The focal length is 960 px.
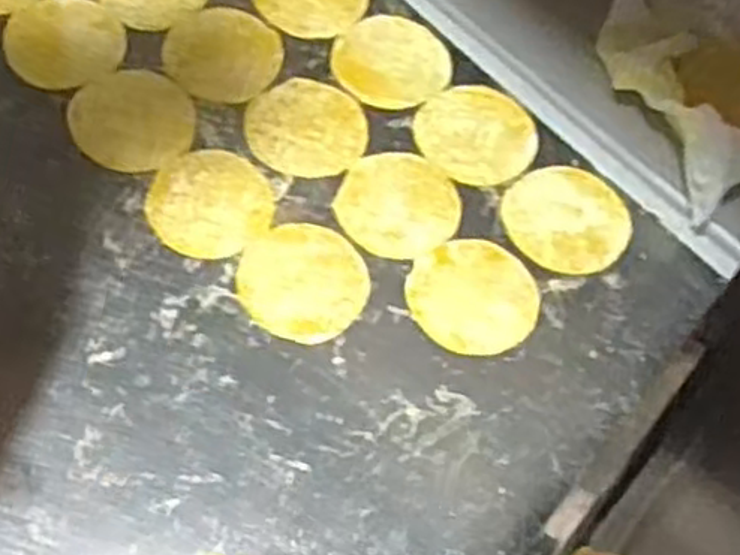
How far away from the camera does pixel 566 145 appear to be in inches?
28.18

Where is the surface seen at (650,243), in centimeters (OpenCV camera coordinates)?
(18.6, -2.1, 69.4)

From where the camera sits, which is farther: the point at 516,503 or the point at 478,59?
the point at 478,59

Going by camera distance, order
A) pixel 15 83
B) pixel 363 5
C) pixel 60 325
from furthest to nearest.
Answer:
pixel 363 5 > pixel 15 83 > pixel 60 325

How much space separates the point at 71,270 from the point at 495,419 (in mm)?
279

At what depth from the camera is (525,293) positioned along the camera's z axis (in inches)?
25.48

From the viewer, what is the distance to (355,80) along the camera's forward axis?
707 mm

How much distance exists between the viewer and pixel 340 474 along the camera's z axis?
56.2cm

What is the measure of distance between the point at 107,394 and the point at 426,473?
196mm

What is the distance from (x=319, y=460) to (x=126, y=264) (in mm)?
176

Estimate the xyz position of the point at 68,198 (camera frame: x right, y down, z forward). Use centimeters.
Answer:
(-19.6, -5.3, 61.0)

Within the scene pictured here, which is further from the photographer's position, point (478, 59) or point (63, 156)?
point (478, 59)

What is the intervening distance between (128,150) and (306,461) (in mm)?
244

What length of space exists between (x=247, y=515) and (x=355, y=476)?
69 mm

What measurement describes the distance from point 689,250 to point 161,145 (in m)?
0.366

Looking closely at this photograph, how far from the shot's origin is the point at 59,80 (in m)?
0.653

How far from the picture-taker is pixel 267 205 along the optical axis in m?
0.643

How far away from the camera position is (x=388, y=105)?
704 millimetres

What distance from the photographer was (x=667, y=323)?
663mm

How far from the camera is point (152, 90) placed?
2.193 ft

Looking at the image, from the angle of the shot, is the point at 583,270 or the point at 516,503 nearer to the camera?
the point at 516,503

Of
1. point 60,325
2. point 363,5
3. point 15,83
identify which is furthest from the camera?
point 363,5

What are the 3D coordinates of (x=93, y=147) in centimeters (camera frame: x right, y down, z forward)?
(-18.4, -8.8, 63.2)
